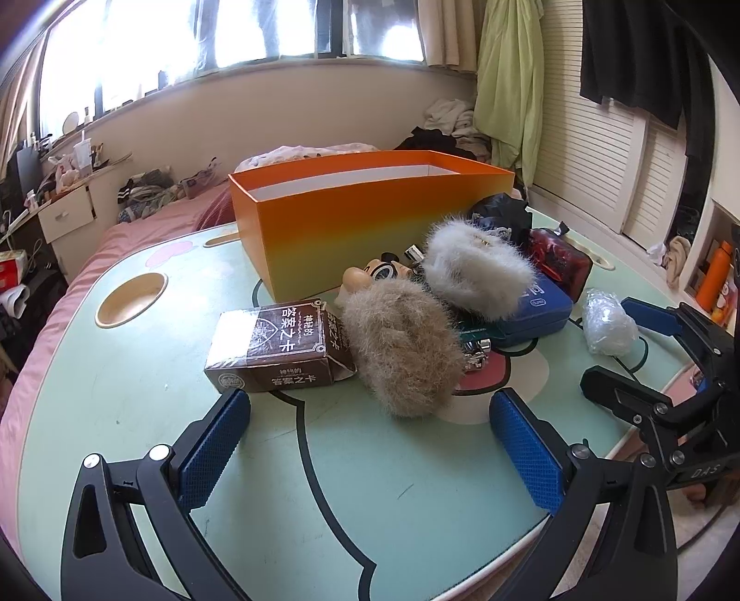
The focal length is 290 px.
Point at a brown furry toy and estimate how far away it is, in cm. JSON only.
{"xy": [404, 343], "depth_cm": 11.0}
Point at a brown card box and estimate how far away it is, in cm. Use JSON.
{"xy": [289, 345], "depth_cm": 12.2}
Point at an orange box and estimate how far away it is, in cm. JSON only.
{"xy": [317, 217], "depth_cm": 15.7}
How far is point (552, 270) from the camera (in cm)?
18.1
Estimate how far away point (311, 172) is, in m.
0.264
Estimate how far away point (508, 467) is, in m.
0.095
